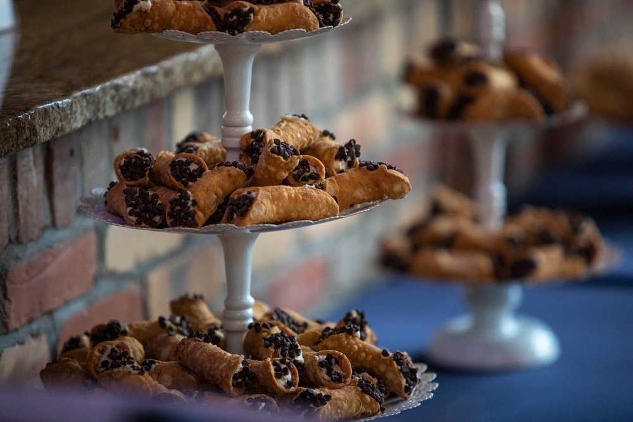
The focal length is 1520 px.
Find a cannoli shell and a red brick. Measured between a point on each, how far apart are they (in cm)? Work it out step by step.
Cannoli shell: at (284, 205), depth ~ 122.8 cm
Red brick: at (50, 280), depth ~ 149.7 cm
Offset in the image plane ~ 24.7 cm
Depth offset = 149.7 - 122.8 = 26.9 cm
Total distance = sqrt(offset in the image plane**2 + depth offset**2) = sqrt(24.7**2 + 26.9**2) = 36.5 cm
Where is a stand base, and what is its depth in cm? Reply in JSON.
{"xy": [494, 345], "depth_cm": 203.0}
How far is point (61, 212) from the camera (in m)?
1.519
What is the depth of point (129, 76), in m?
1.552
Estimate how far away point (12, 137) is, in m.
1.323
